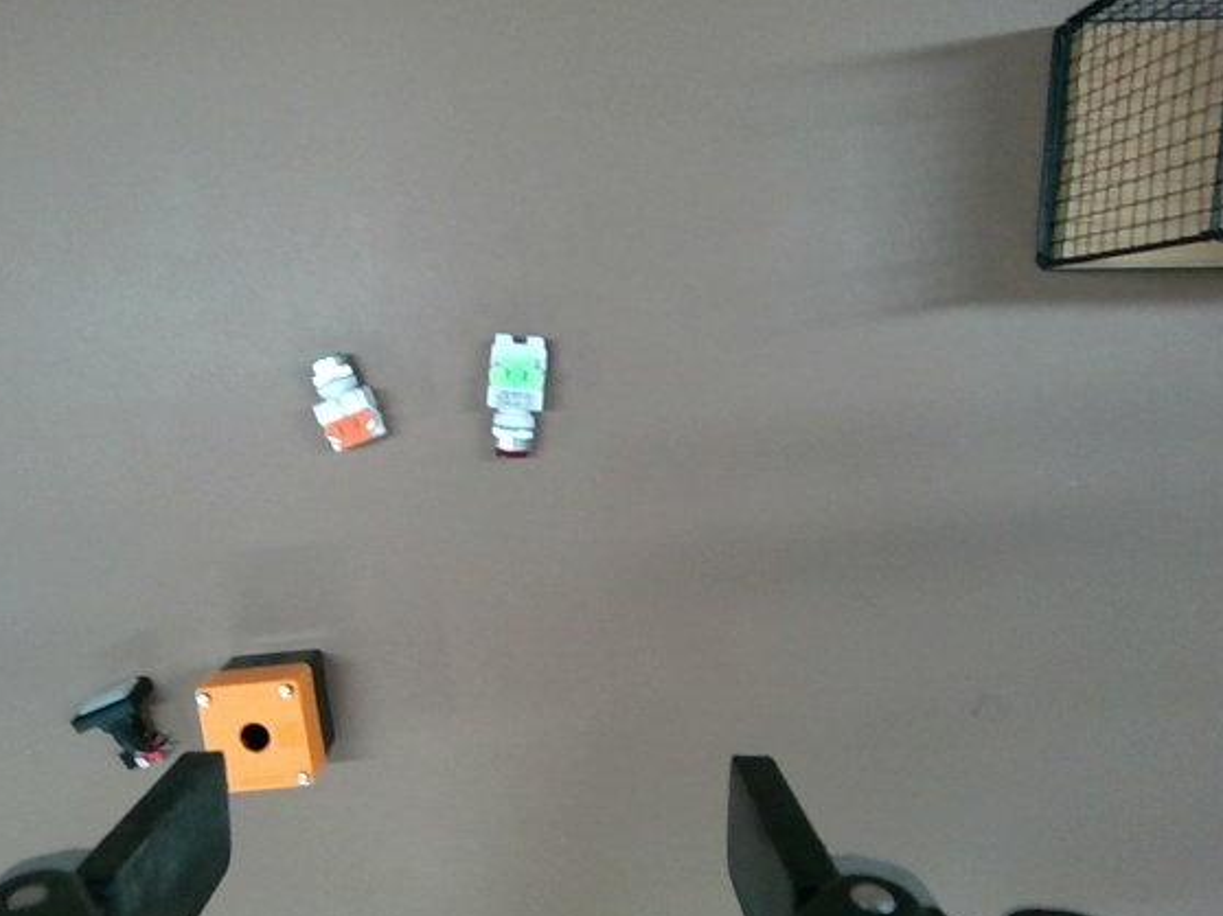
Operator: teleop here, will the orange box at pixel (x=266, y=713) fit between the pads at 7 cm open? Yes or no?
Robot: No.
